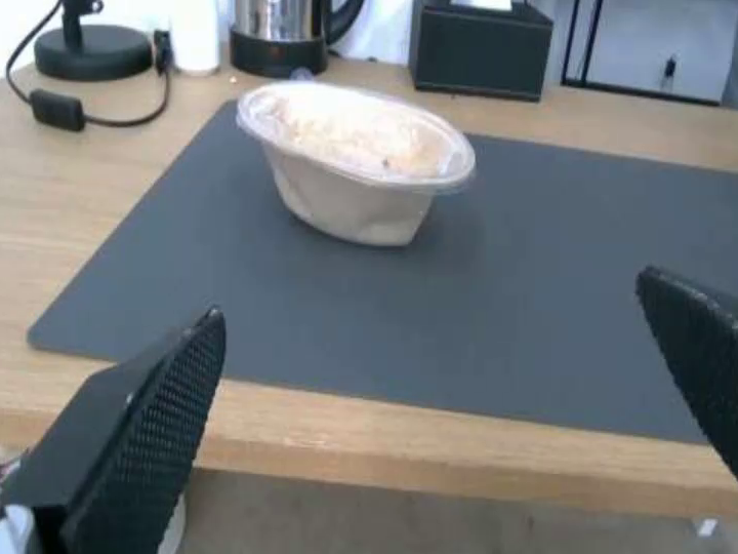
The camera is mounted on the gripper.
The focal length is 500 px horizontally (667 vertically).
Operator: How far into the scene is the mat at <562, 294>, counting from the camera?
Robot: Roughly 39.4 centimetres.
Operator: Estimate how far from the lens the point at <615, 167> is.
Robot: Roughly 59.5 centimetres.
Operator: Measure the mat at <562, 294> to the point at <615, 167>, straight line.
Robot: Roughly 27.2 centimetres.
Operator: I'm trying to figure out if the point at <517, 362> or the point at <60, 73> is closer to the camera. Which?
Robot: The point at <517, 362>.
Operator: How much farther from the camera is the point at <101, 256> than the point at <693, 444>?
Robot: Roughly 8.4 centimetres.
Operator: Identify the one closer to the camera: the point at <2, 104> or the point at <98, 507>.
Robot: The point at <98, 507>.
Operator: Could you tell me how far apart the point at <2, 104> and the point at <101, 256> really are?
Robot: Roughly 32.7 centimetres.
